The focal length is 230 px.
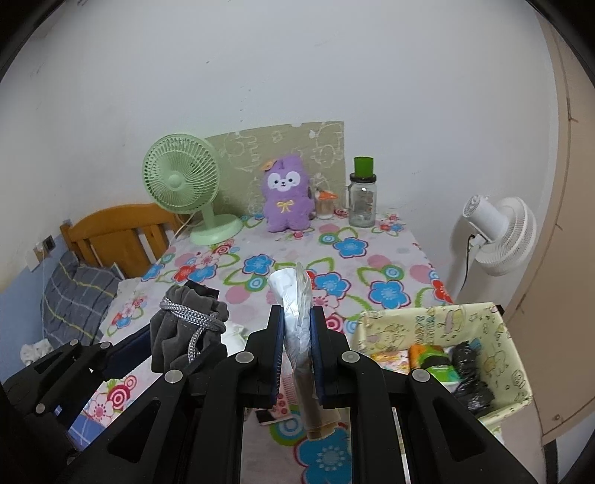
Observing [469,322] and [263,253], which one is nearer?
[469,322]

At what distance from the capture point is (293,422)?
8.99 inches

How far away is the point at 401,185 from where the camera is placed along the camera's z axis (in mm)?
667

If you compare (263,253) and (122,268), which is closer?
(263,253)

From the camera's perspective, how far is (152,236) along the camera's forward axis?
0.799 metres

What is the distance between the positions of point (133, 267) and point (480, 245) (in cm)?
143.0

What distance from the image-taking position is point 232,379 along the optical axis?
66 mm

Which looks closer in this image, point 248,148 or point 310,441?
point 310,441

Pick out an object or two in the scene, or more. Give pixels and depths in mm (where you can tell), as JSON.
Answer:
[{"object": "orange-green packet", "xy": [431, 357], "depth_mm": 225}, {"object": "yellow fabric storage box", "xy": [480, 324], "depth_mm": 227}, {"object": "white plastic-wrapped packet", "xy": [296, 313], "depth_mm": 113}, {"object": "white fan", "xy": [498, 235]}]

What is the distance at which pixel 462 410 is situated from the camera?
43 mm

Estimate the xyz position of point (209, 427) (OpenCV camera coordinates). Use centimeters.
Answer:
(-2.3, 4.6, 4.5)

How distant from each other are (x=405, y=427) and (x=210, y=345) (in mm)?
101

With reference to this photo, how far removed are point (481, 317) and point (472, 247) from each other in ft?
1.694

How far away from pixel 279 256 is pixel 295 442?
1.297 feet

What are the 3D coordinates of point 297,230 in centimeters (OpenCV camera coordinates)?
(0.5, -6.8, 62.8)

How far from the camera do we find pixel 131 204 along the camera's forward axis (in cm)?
73.7

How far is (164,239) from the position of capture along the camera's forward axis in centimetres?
82.0

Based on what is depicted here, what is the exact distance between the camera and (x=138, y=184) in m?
0.700
